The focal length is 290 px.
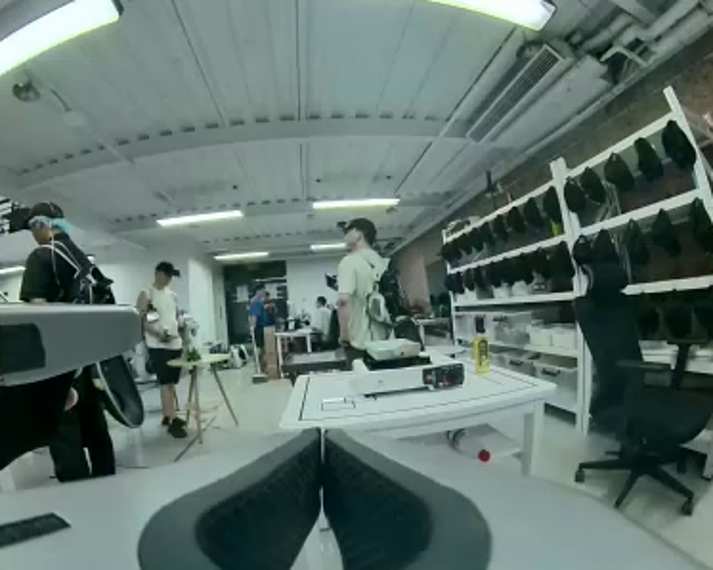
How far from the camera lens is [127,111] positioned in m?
2.042

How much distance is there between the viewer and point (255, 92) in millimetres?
2294

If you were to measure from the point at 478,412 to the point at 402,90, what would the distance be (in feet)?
9.499

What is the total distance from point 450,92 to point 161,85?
109.50 inches

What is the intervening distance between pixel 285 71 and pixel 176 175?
236.1 centimetres

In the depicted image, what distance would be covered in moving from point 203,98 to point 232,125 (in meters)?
0.504

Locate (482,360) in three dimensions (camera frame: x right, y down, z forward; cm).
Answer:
(53.0, 31.2, 114.8)

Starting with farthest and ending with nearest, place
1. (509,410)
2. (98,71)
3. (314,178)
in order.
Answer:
(314,178) > (98,71) > (509,410)

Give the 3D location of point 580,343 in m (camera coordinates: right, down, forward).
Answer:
(1.799, 0.459, 2.012)

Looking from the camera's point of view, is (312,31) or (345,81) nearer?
(312,31)

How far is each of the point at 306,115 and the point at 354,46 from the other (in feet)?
3.310

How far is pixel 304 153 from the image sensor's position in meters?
3.545

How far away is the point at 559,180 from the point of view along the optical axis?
6.894 feet

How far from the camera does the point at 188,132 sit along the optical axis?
2.611 m

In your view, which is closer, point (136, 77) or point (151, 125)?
point (136, 77)

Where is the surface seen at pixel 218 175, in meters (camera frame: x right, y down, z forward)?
(-1.965, -1.609, 3.701)

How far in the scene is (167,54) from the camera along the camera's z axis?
5.203 ft

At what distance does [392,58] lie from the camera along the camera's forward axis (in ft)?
6.917

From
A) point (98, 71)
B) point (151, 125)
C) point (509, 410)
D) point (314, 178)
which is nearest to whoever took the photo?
point (509, 410)

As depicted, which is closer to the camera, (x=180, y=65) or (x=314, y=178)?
(x=180, y=65)

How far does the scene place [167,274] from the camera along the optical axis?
281.4 centimetres

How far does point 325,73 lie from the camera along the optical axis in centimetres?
220.6

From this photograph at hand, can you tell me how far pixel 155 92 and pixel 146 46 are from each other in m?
0.567
